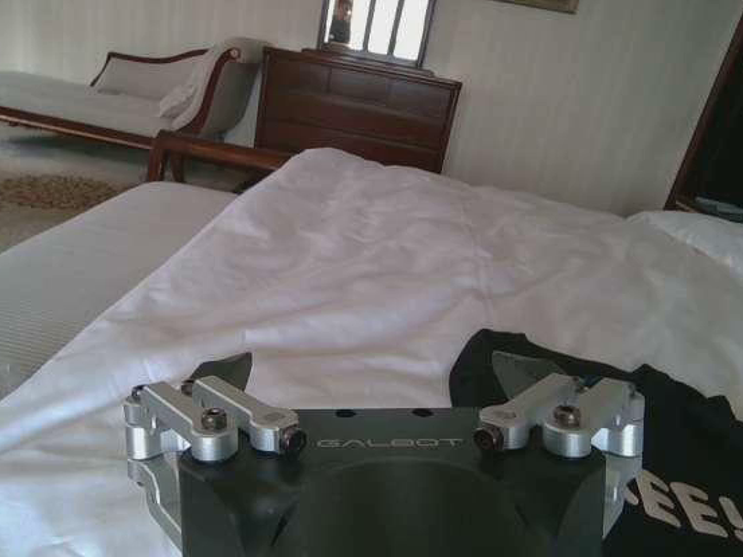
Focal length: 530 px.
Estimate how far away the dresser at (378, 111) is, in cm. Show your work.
Physical size ~ 113.4 cm
Edge pixels: (261, 95), (452, 121)
Size in pixels = sqrt((452 - 261)**2 + (121 - 95)**2) = 193 px
Depth = focal length * physical size / size in pixels = 530 * 113.4 / 193 = 311.4 cm
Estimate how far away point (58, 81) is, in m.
3.60
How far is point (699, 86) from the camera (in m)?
3.32
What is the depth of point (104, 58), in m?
3.65
